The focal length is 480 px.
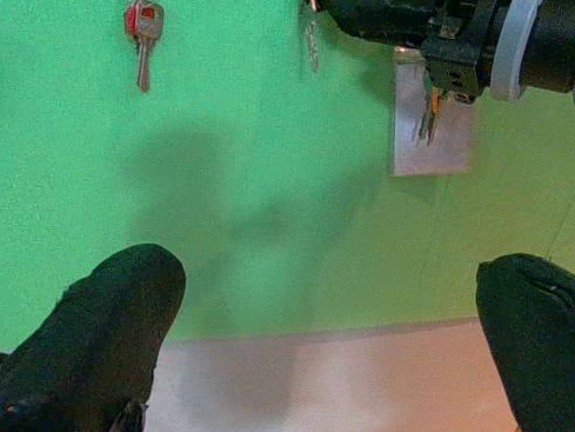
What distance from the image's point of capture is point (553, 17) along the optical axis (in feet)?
0.61

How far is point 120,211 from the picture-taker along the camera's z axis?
32.3 centimetres

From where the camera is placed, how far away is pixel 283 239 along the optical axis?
36.4 centimetres

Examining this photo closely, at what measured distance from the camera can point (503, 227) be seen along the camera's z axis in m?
0.40

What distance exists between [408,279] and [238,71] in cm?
23.3

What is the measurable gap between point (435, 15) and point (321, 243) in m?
0.20

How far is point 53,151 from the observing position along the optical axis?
0.29 metres

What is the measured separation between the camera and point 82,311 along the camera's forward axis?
7.2 cm

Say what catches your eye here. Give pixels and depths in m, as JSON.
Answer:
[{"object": "grey plate", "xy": [433, 126], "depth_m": 0.331}, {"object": "small silver key", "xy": [313, 42], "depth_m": 0.285}]

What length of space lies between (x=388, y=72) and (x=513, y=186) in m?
0.15

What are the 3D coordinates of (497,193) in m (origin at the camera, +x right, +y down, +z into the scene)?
(0.165, -0.017, 0.376)

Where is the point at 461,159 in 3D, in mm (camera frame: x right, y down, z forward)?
(127, -41, 351)

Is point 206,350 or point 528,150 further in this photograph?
point 206,350

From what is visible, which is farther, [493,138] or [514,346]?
[493,138]

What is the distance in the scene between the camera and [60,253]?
1.091 feet

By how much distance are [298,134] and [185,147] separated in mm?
74

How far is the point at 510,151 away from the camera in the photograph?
1.165 ft

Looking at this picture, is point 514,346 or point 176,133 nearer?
point 514,346
